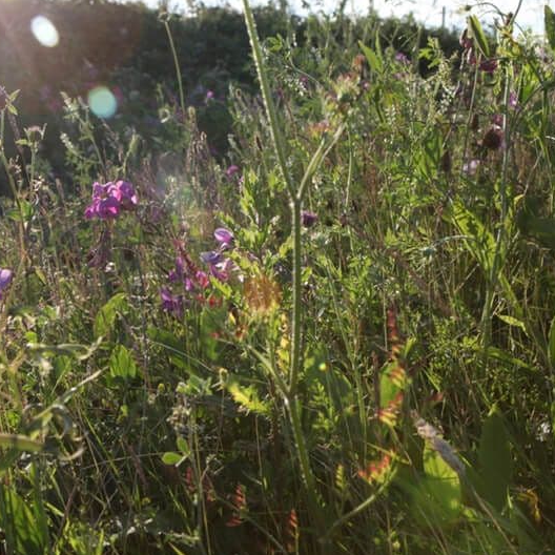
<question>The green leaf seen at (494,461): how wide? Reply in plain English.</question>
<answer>The green leaf seen at (494,461) is roughly 2.5 cm across.</answer>
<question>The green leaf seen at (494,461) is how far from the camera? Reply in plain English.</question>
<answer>Judging by eye, the green leaf seen at (494,461) is 92.8 cm from the camera.</answer>
